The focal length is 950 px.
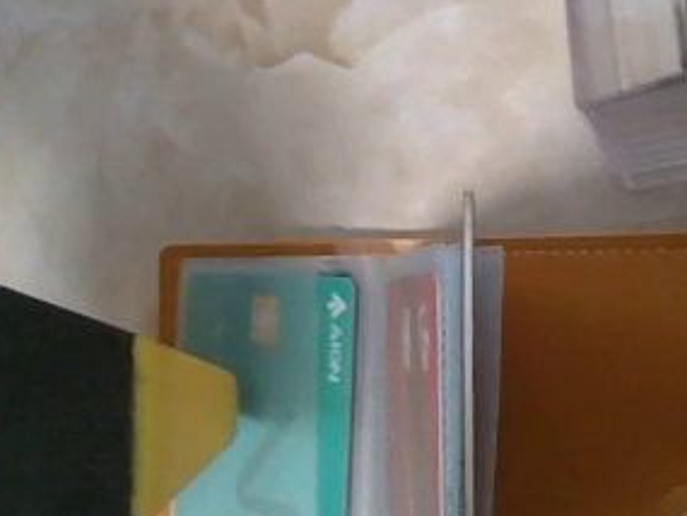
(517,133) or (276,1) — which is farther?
(276,1)

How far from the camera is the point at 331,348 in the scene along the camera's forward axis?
0.20 metres

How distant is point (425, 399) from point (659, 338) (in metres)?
0.05

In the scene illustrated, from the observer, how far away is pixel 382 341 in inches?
7.74

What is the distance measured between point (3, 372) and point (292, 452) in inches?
2.60

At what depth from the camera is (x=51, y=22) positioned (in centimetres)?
30.7

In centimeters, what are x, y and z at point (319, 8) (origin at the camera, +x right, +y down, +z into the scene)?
(-0.5, -6.0, 22.7)

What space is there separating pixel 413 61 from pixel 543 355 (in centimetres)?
7.3

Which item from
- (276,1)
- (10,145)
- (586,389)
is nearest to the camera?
(586,389)

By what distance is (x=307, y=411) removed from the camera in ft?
0.68

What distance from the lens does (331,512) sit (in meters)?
0.20

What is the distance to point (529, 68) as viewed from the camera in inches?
7.35

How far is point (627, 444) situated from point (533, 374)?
0.85 inches

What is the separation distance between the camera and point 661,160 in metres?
0.16

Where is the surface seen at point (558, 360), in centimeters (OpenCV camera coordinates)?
(3.9, 1.9, 17.1)

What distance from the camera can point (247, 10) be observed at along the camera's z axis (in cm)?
24.5

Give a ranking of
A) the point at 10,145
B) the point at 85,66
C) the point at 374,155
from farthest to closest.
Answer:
the point at 10,145 → the point at 85,66 → the point at 374,155

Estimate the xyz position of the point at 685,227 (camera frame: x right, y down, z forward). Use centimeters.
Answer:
(6.1, -0.5, 16.2)

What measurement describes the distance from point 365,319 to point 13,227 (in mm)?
160

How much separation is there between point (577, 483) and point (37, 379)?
0.10 m

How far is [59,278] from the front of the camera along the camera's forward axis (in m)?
0.30

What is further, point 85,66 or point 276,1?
point 85,66
